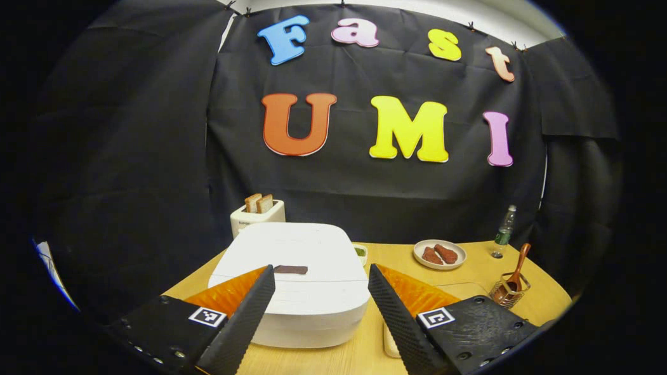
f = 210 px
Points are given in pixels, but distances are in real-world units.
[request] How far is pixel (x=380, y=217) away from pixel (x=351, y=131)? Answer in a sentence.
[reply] The actual distance between pixel (x=380, y=217) and pixel (x=351, y=131) is close to 42.7 centimeters.
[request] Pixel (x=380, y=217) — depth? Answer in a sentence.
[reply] The distance between the lens and pixel (x=380, y=217) is 82.9 centimeters.
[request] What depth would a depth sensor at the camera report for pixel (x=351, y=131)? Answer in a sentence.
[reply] The depth of pixel (x=351, y=131) is 79.1 centimeters.
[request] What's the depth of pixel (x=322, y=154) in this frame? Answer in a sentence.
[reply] The range from the camera to pixel (x=322, y=154) is 80.5 centimeters.
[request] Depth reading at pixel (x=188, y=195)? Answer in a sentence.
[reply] The estimated depth of pixel (x=188, y=195) from the camera is 68.4 centimeters.
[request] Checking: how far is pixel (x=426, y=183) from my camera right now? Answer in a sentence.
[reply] In this image, the depth of pixel (x=426, y=183) is roughly 79.1 centimeters.
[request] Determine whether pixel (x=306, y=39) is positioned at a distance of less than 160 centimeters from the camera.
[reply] Yes.
